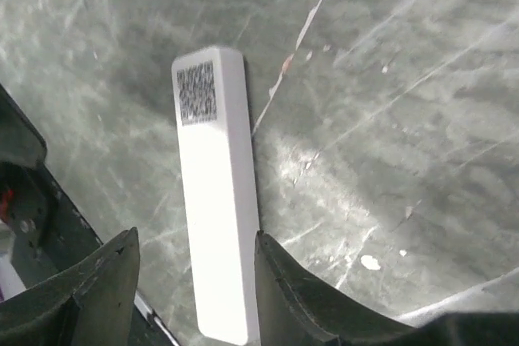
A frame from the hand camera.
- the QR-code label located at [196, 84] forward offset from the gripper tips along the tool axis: 10 centimetres.
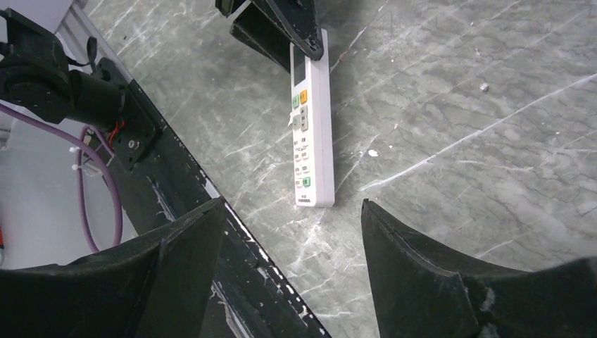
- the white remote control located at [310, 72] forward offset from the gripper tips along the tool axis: 14 centimetres.
